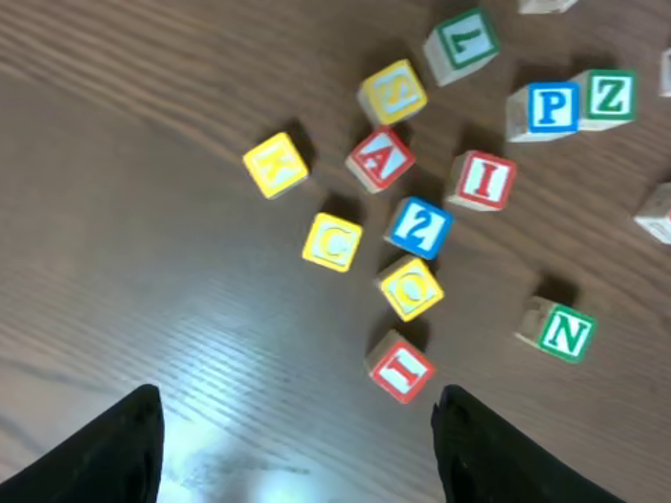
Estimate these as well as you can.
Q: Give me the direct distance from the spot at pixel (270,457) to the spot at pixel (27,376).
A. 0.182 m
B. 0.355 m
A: A
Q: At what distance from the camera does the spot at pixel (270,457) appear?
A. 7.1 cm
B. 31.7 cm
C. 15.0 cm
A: B
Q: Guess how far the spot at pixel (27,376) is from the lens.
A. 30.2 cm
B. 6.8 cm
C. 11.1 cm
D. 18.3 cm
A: A
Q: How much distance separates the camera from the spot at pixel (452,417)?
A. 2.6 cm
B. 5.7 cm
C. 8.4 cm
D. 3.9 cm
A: C
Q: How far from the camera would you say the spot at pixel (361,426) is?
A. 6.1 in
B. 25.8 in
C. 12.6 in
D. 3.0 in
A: C
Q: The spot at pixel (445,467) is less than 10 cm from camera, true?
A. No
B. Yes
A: B
